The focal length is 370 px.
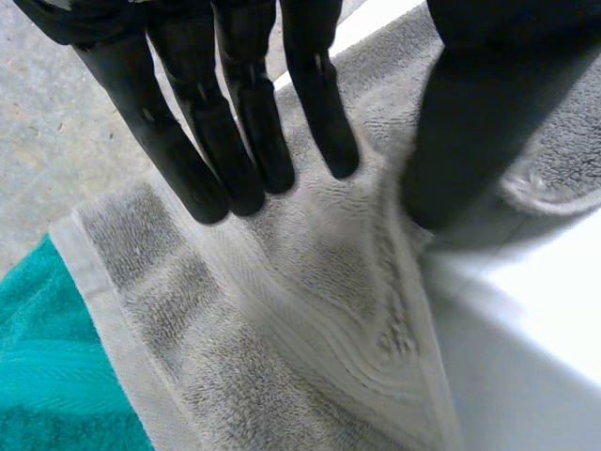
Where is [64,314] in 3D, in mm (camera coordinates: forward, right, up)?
(231, -150, -54)

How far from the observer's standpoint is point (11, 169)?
507mm

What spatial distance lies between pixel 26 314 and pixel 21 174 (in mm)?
376

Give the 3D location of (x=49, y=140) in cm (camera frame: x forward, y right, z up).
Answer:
(51.6, -35.6, 12.5)

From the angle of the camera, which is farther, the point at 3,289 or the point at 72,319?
the point at 3,289

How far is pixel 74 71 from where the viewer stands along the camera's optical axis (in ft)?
1.66

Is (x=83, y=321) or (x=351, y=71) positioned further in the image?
(x=351, y=71)

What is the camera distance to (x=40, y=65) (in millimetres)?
485

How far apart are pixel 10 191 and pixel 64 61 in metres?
0.20

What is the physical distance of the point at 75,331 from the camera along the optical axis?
0.22m

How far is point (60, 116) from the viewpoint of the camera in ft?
1.68

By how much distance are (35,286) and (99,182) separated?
32.2 cm

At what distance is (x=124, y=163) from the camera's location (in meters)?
0.57

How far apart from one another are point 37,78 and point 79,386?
465 millimetres

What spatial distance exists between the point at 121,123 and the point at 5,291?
33.8cm

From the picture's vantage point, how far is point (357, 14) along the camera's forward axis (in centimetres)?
62.3

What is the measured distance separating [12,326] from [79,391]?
7.8 centimetres

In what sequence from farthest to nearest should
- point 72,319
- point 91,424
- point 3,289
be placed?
point 3,289 > point 72,319 > point 91,424

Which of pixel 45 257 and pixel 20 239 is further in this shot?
pixel 20 239

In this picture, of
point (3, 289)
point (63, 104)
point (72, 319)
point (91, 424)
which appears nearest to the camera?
point (91, 424)

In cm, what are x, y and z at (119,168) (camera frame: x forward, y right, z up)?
(56.9, -28.2, 9.3)

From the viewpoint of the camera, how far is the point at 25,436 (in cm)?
18.9

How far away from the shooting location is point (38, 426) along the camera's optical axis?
0.19 metres
